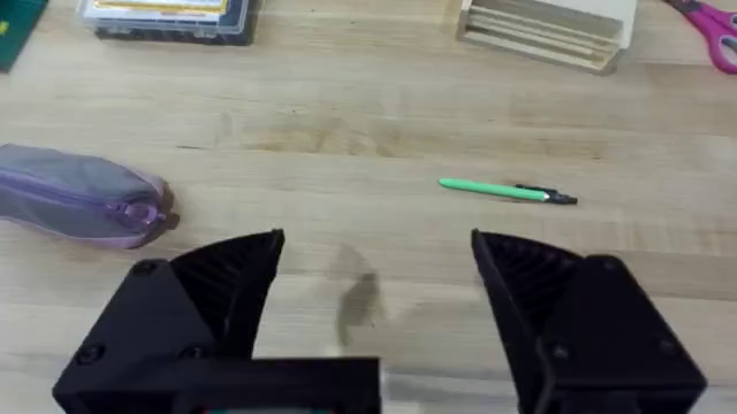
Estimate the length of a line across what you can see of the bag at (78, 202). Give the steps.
True size: about 8.4 cm
Endpoints: (71, 238), (88, 156)
Apparent size = sqrt((88 - 71)^2 + (238 - 156)^2) = 84 px
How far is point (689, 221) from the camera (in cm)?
44.3
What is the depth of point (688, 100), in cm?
48.4
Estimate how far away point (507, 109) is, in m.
0.484
